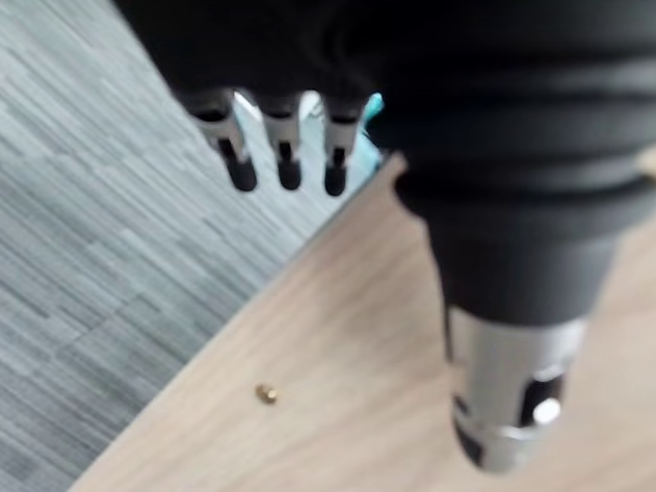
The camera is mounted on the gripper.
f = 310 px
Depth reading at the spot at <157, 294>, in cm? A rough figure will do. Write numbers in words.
eighty-four centimetres
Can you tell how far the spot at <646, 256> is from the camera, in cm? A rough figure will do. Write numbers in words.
seven centimetres
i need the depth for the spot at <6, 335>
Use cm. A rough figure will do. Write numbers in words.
fifty-eight centimetres
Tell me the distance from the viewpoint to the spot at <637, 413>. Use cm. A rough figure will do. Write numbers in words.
eight centimetres
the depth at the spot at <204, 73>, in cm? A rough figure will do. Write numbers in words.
seven centimetres
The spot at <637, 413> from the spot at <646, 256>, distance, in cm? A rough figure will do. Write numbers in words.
four centimetres
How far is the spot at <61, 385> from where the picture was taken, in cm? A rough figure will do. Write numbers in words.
fifty-eight centimetres
